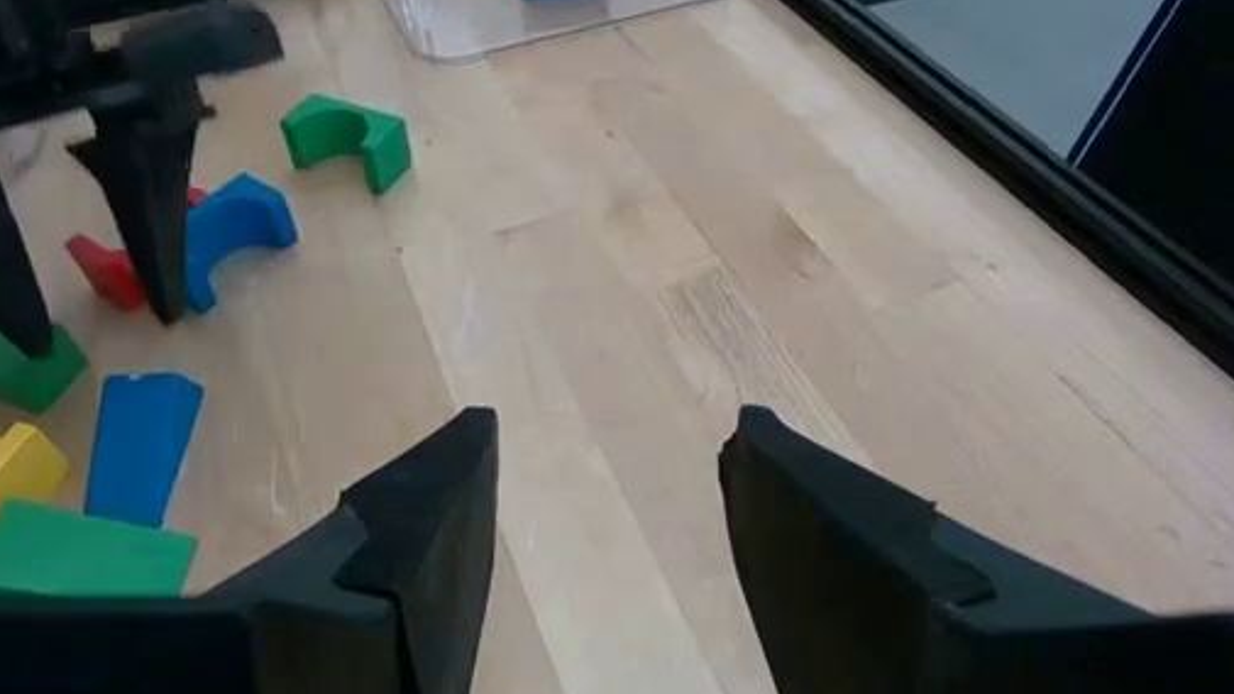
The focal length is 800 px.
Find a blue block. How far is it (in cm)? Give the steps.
Pixel: (152, 404)
Edge pixels: (129, 520), (156, 374)
Apparent size = sqrt((156 - 129)^2 + (520 - 374)^2) = 148 px
Physical size: about 5.6 cm
Distance from the camera = focal length * physical size / apparent size = 800 * 5.6 / 148 = 30.3 cm
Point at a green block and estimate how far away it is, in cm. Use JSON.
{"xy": [54, 551], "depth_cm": 26.7}
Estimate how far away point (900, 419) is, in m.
0.313
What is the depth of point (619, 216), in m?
0.398
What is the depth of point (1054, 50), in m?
1.986
